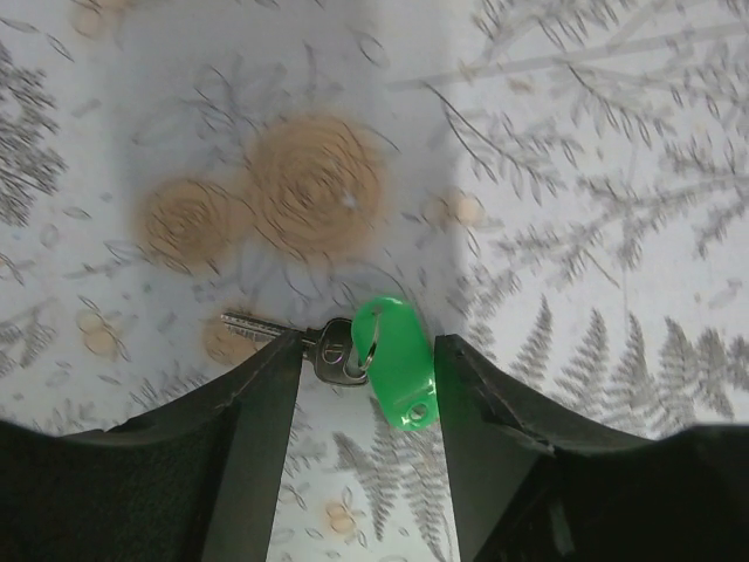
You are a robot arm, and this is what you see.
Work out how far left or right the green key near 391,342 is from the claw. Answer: 0.008 meters to the right or so.
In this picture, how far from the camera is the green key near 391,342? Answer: 0.146 meters from the camera.
